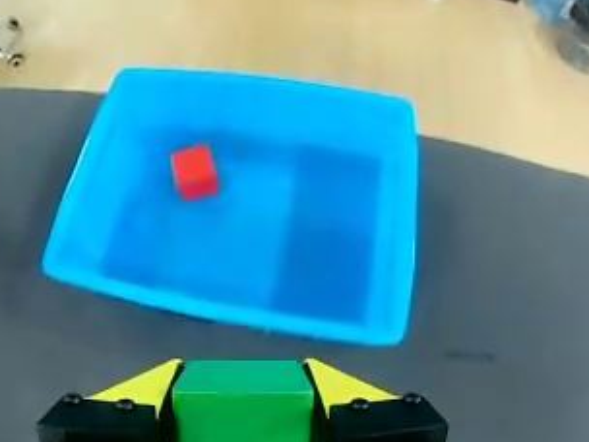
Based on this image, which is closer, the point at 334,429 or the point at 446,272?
the point at 334,429

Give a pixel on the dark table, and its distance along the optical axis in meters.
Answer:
[531, 349], 0.283 meters

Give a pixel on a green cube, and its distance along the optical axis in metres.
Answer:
(241,437), 0.087 metres

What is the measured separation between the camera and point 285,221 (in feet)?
1.04

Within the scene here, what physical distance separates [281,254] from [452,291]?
0.14 metres

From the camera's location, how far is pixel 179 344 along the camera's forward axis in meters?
0.28

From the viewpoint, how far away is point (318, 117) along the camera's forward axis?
30.0 centimetres

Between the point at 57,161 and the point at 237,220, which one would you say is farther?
the point at 57,161

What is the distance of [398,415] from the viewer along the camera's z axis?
0.08m

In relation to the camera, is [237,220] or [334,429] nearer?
[334,429]

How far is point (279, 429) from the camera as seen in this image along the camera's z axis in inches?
3.48

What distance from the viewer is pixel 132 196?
1.044ft

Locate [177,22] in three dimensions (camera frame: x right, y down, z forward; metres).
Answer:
(-0.437, -0.767, 1.401)

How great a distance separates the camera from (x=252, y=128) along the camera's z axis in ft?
1.07

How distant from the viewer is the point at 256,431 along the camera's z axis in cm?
8.8

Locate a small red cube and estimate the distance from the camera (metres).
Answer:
(194, 171), 0.297 metres

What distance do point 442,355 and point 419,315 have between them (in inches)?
1.44

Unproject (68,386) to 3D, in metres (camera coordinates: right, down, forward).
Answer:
(-0.173, 0.131, 0.267)

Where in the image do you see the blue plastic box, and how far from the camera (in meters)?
(221, 307), 0.223 meters

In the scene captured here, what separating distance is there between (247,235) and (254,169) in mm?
56

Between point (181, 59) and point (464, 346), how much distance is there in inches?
52.81
